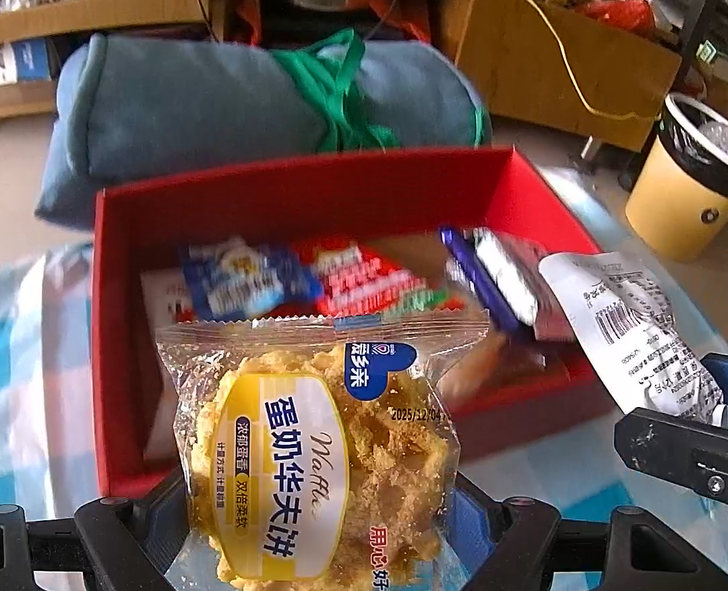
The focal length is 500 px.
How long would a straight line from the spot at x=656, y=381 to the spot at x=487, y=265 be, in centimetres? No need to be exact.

17 centimetres.

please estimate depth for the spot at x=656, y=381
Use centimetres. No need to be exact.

14 centimetres.

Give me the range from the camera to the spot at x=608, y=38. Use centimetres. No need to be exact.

73 centimetres.

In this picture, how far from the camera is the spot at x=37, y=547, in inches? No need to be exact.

3 inches.

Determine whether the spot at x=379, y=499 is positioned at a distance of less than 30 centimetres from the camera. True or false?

True.

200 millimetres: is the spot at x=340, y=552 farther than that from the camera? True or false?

False.

